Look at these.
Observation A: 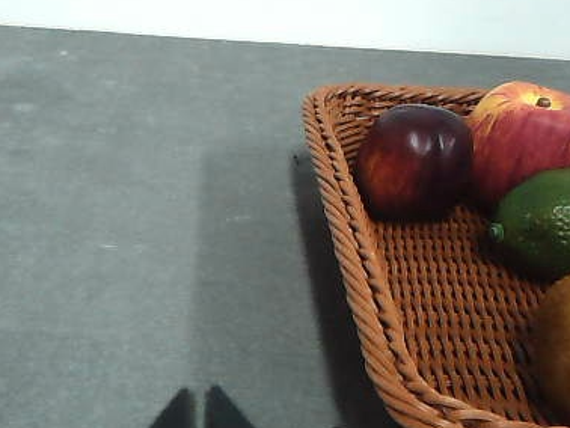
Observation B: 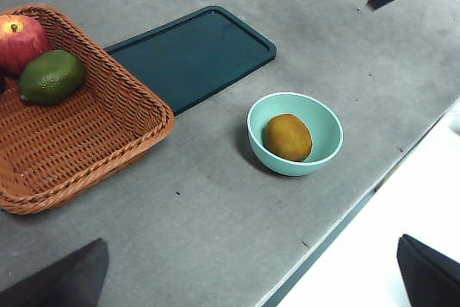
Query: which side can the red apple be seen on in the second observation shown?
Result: left
